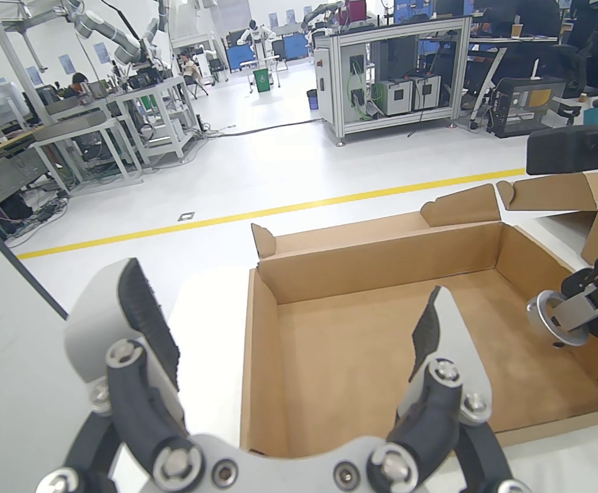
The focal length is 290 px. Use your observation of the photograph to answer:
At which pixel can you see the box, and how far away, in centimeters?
[379,367], 28.7 centimeters

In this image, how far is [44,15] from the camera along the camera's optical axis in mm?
2850

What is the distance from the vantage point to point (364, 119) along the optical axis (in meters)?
3.027

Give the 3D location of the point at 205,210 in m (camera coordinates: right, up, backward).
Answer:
(-0.766, 0.297, -2.343)

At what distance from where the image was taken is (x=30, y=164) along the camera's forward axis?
3.068 metres

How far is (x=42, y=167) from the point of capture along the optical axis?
3226 mm

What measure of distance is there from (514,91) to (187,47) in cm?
563.8

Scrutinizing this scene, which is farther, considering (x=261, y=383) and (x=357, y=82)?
(x=357, y=82)

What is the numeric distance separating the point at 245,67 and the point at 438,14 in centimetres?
433.4

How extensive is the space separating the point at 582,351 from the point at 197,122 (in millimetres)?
4570

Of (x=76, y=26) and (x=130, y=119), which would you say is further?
(x=130, y=119)

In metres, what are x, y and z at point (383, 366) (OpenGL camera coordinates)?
(0.087, -0.123, -0.287)

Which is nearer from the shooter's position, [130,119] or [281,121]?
[130,119]

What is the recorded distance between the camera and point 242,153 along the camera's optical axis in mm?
3301

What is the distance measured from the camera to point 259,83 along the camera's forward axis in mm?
5469

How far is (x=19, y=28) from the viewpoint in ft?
9.650

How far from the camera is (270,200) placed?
229.4 centimetres

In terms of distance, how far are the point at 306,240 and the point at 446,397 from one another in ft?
1.739
